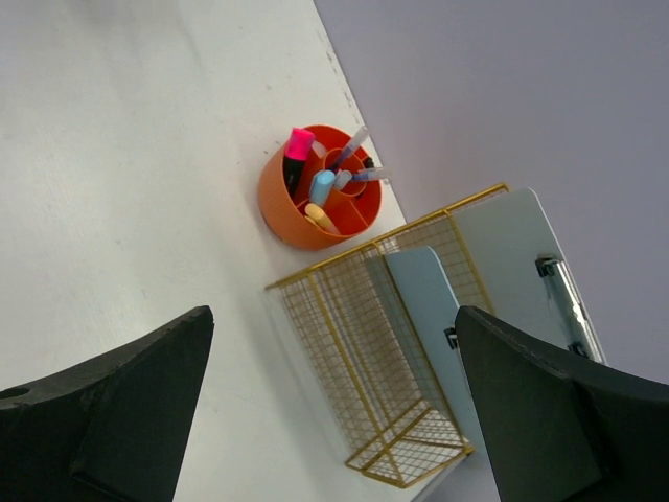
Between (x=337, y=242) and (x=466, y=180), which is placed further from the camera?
(x=466, y=180)

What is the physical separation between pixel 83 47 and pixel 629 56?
0.598 m

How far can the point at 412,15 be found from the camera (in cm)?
58.0

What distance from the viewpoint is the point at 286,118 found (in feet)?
2.011

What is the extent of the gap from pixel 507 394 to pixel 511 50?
509mm

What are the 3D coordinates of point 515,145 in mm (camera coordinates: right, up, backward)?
(227, 139, -526)

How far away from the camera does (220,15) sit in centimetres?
59.1

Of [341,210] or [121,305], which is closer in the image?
[121,305]

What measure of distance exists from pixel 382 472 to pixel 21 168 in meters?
0.530

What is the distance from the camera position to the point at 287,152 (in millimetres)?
475

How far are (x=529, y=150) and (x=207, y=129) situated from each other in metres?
0.414

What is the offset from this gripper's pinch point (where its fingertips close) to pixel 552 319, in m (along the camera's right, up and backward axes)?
(0.190, -0.035, -0.212)

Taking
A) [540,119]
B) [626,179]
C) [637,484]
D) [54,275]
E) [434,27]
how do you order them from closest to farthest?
[637,484] < [54,275] < [626,179] < [540,119] < [434,27]

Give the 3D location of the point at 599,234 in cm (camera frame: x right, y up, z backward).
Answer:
(30.7, 2.3, -48.1)

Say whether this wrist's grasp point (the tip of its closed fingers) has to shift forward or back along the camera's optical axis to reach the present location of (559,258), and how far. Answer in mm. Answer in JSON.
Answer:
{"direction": "forward", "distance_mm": 180}

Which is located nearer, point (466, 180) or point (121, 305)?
point (121, 305)

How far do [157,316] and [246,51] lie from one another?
1.319 feet

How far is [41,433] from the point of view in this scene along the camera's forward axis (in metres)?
0.064

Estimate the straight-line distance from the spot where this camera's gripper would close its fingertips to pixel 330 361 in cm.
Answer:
41.9

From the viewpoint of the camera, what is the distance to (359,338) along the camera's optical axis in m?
0.578

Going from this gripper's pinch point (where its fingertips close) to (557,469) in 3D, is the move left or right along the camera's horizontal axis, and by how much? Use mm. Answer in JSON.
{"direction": "right", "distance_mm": 47}

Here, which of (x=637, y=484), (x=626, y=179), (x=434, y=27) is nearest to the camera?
(x=637, y=484)

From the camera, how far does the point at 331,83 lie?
68.3 cm

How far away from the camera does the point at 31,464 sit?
0.062 metres

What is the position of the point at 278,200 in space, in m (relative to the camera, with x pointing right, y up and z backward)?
(-0.072, 0.063, -0.487)

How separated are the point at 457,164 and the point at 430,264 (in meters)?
0.342

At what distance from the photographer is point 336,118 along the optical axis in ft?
2.197
